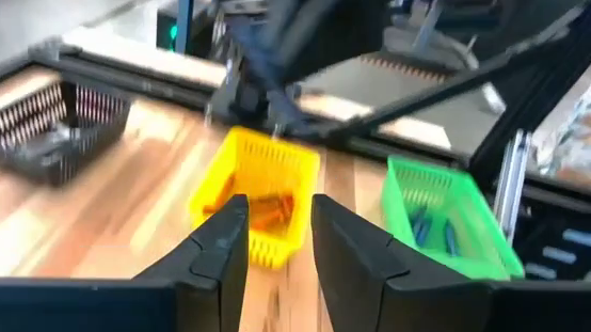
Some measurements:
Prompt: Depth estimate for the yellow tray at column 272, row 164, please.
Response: The depth is 44.0 centimetres.

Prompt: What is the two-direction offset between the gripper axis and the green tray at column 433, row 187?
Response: Go 22.9 centimetres right and 14.3 centimetres down.

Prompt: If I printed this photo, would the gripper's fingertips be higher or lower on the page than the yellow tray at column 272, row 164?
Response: The gripper's fingertips are lower in the photo.

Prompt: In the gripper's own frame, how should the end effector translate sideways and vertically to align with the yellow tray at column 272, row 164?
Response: Go 1.5 centimetres right and 11.0 centimetres down.

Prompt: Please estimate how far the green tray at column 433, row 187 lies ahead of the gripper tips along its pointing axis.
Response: Approx. 31.5 centimetres.

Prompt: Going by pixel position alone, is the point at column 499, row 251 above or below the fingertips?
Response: The point at column 499, row 251 appears below the fingertips in the shot.

